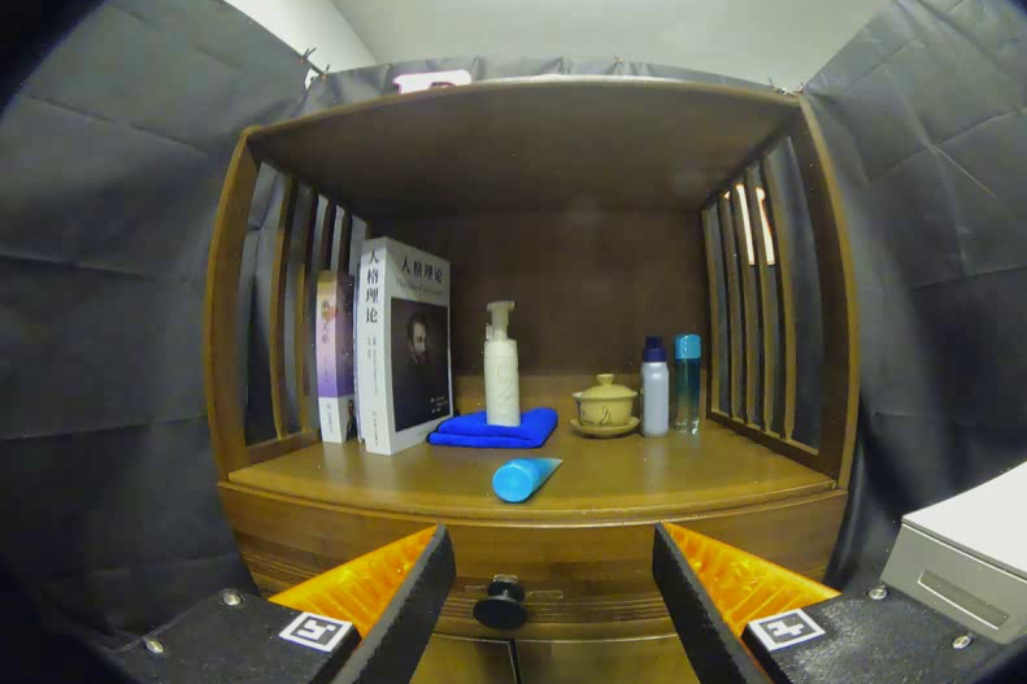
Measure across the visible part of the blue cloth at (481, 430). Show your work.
Real size ~ 15.6 cm
Edges: (430, 434), (556, 426)
Apparent size = sqrt((556 - 430)**2 + (434 - 426)**2) = 126 px
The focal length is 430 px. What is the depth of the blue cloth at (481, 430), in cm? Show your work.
Depth = focal length * real size / apparent size = 430 * 15.6 / 126 = 53.2 cm
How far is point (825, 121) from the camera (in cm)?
111.9
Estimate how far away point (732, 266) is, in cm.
52.1
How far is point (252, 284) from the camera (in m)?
0.852
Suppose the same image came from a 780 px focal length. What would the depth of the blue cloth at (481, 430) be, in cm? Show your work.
Depth = focal length * real size / apparent size = 780 * 15.6 / 126 = 96.6 cm
